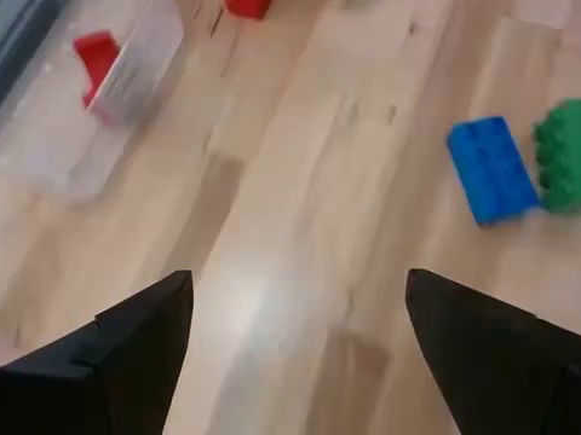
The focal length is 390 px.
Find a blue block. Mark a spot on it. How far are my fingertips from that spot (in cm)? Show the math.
Where the fingertips would meet: pixel (299, 289), depth: about 11.0 cm
Blue block: pixel (492, 169), depth: about 24.3 cm
Ahead = object depth - fingertip depth = 24.3 - 11.0 = 13.3 cm
Right of the fingertips: about 13.3 cm
Down from the fingertips: about -5.1 cm
Distance = sqrt(ahead^2 + right^2 + down^2) = sqrt(13.3^2 + 13.3^2 + (-5.1)^2) = 19.5 cm
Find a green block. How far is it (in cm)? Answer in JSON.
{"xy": [573, 154], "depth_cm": 23.0}
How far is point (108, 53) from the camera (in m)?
0.305
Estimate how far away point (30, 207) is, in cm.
30.0
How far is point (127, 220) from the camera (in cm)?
28.7
